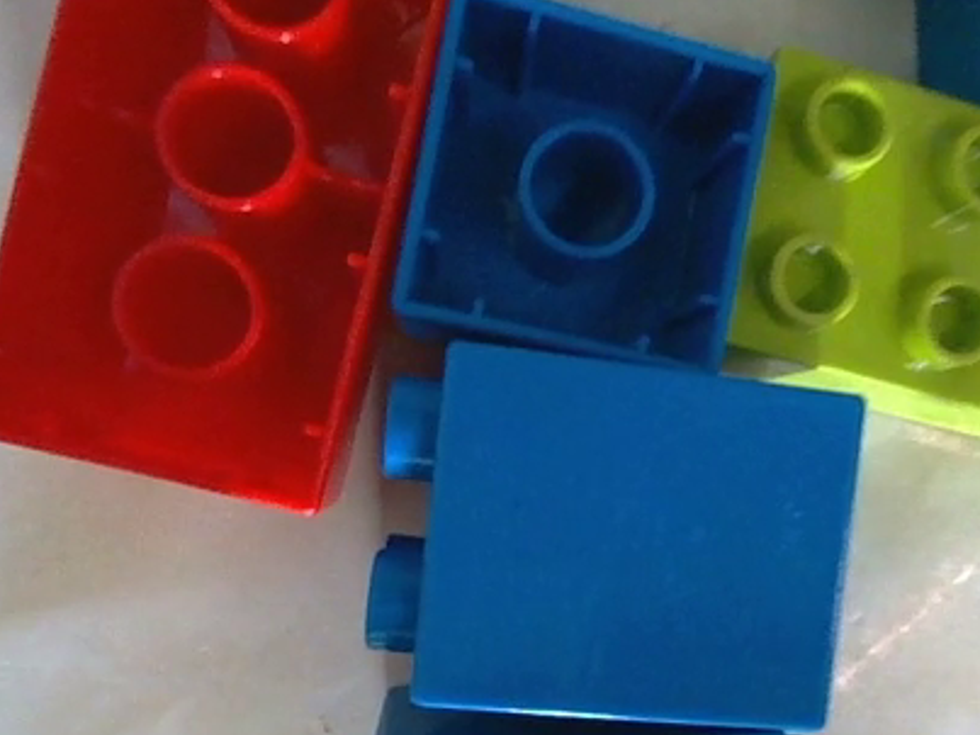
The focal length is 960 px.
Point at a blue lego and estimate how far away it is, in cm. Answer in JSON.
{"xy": [594, 144], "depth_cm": 9.2}
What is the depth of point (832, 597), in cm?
8.8
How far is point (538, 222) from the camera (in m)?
0.09
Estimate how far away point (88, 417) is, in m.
0.09
